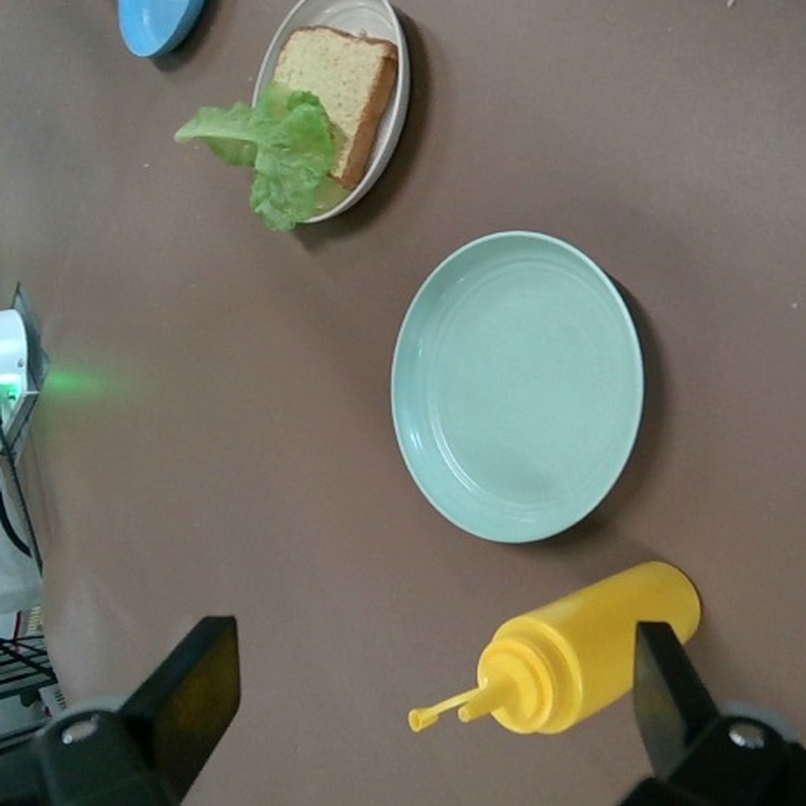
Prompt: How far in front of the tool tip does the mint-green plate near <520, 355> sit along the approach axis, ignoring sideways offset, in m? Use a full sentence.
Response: The forward offset of the mint-green plate near <520, 355> from the gripper's fingertips along the tool axis is 0.293 m.

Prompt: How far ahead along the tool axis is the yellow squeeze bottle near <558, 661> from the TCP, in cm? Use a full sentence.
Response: In the pointing direction, the distance still to close between the jaws and the yellow squeeze bottle near <558, 661> is 10.2 cm.

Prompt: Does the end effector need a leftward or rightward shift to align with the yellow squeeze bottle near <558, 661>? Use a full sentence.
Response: Measured against the claw, the yellow squeeze bottle near <558, 661> lies right.

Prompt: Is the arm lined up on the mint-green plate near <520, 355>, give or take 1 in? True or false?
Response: False.

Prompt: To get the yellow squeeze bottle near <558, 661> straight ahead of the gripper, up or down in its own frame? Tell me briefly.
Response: The gripper should go down.

